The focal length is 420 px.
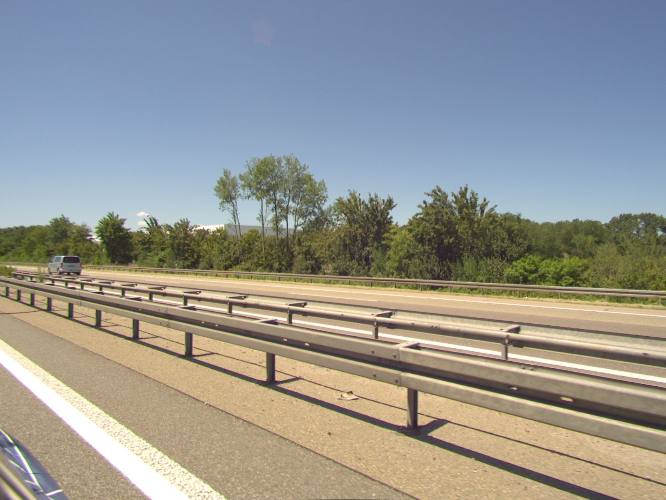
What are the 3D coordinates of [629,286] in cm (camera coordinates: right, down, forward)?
(1474, 178, 2007)

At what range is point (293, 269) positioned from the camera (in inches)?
1482

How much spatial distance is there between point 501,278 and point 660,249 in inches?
310

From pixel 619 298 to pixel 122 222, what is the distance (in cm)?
7084

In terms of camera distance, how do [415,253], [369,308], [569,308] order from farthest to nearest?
[415,253]
[569,308]
[369,308]

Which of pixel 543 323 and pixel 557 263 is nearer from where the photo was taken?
pixel 543 323

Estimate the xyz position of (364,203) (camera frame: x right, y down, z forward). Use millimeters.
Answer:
(2454, -3518, 32378)

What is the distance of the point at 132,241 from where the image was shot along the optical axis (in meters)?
71.7

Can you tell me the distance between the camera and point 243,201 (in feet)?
137

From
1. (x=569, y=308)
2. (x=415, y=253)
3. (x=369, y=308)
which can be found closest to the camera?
(x=369, y=308)

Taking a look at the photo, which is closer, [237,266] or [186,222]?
[237,266]

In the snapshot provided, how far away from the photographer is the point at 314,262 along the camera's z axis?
37.4m

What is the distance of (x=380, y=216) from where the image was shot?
105 ft

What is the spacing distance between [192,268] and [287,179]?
60.3ft

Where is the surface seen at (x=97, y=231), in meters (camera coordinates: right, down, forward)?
(-38.31, -2.98, 69.34)

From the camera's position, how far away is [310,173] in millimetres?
42082

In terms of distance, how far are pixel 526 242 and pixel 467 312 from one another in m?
13.1

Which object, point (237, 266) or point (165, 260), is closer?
point (237, 266)

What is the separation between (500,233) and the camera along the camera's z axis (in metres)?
25.3

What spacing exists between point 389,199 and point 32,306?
909 inches

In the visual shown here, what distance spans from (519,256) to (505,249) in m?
0.91

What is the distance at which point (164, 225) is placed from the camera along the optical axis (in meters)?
52.1

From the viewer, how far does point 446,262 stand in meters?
27.0
